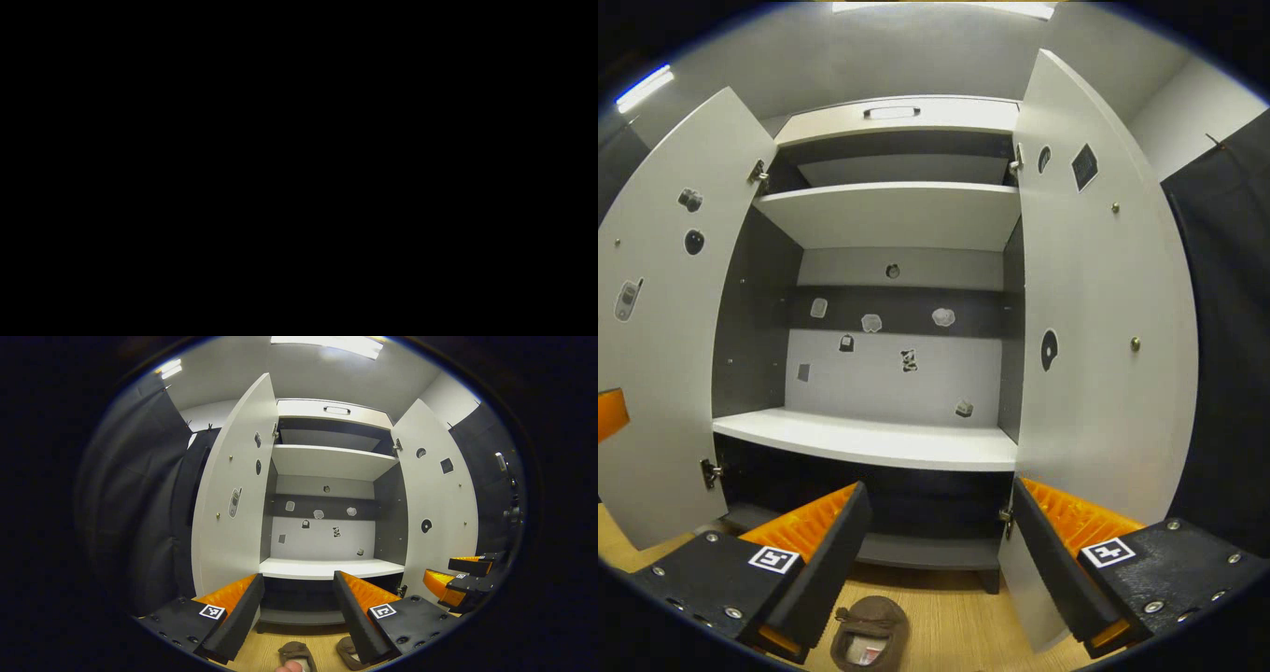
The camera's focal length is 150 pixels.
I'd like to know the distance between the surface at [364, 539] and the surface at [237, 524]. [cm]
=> 60.2
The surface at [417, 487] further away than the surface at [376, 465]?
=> no
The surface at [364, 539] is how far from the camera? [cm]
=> 65.3
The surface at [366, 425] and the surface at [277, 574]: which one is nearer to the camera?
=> surface at [277, 574]
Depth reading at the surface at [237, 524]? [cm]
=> 25.2
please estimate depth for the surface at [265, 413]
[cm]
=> 34.0
